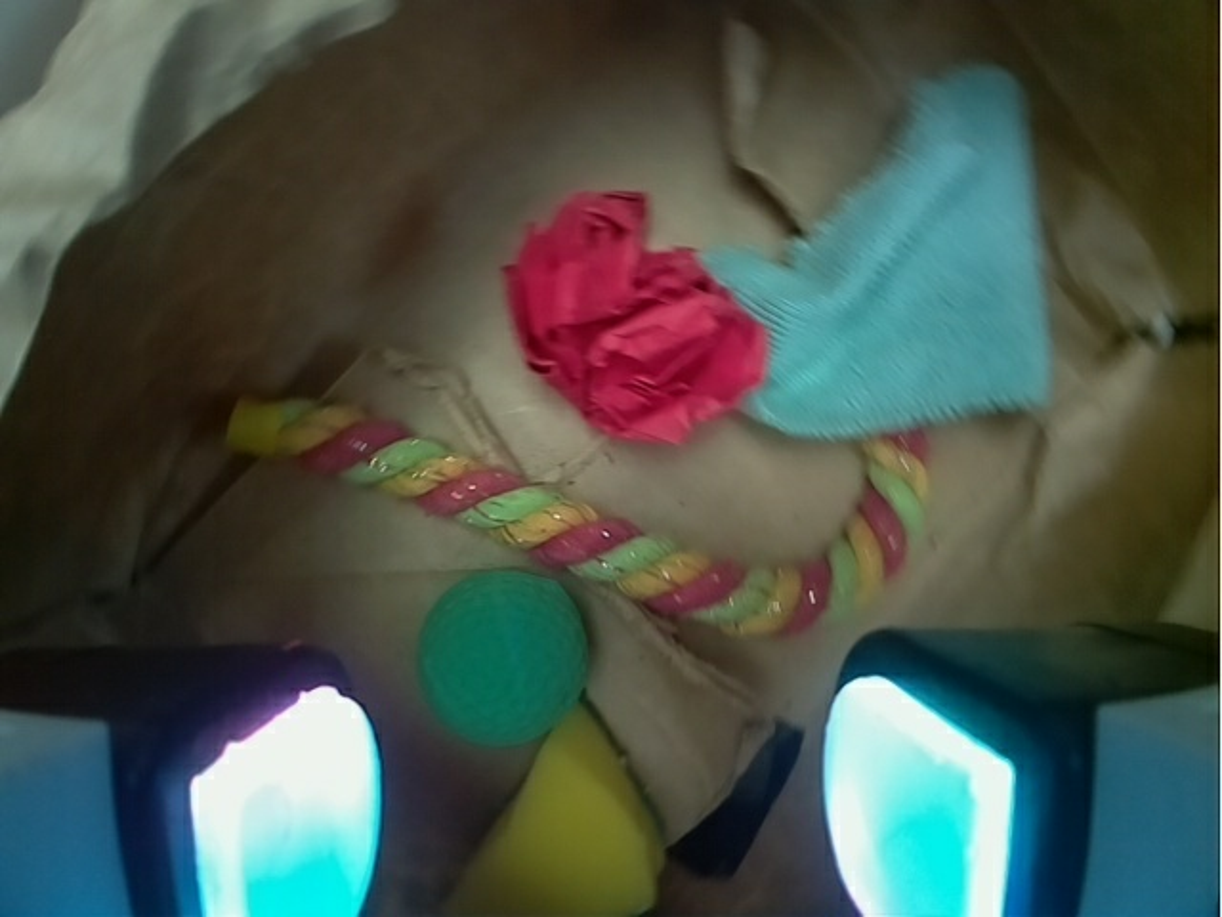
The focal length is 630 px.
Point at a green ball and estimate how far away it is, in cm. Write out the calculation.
Position in the image: (503, 660)
Opposite edges: (503, 572), (503, 746)
Span in pixels = 746 − 572 = 174 px
True span ≈ 4.2 cm
Depth = focal length × true span / span in pixels = 630 × 4.2 / 174 = 15.2 cm
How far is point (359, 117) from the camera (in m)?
0.150
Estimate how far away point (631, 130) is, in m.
0.184
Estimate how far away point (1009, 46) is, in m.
0.169
